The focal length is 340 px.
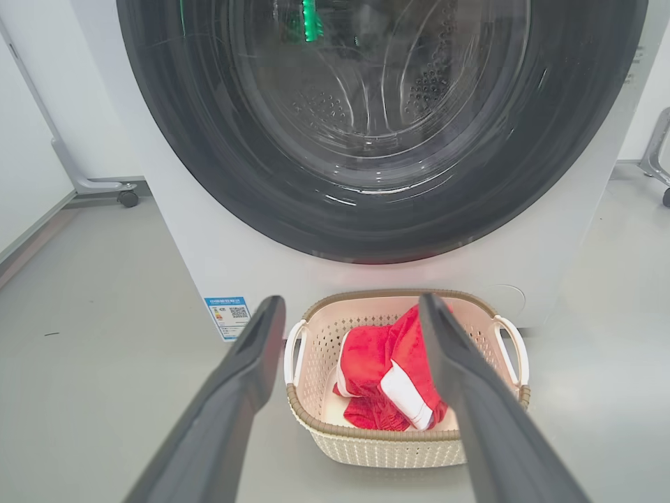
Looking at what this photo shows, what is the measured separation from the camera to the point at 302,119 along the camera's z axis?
1.348ft

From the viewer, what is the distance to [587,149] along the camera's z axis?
0.369 metres

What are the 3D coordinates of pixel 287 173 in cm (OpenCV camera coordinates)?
(-5.5, -9.1, 40.9)

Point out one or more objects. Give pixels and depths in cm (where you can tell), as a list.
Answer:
- steel drum [381,105]
- small blue sticker [228,314]: 58.0 cm

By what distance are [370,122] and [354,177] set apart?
0.068m

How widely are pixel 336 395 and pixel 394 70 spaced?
41.7cm

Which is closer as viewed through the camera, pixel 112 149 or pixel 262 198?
pixel 262 198

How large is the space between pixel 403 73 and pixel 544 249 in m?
0.298

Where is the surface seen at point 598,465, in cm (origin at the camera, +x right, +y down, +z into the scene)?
(39.1, 31.7, 45.9)

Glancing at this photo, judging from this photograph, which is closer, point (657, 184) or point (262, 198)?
point (262, 198)

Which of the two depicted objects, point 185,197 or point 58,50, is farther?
point 58,50

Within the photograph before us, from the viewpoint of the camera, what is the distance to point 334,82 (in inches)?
15.63

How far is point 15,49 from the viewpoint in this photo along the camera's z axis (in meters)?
0.868

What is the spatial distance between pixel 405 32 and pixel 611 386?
67.1 centimetres

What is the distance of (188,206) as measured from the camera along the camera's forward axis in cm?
45.8

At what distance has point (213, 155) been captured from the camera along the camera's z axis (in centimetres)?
38.8

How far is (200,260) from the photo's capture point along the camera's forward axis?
1.684 feet

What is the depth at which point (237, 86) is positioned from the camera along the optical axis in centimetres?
37.2
